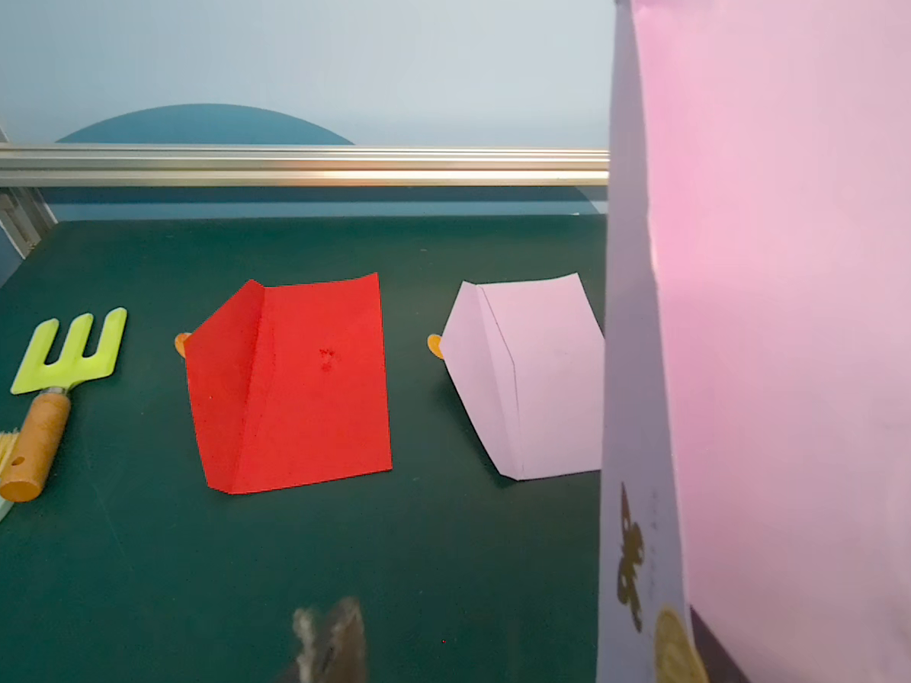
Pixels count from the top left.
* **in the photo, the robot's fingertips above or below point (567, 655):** above
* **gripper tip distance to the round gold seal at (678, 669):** 3.4 centimetres
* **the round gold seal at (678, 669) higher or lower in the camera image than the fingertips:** lower
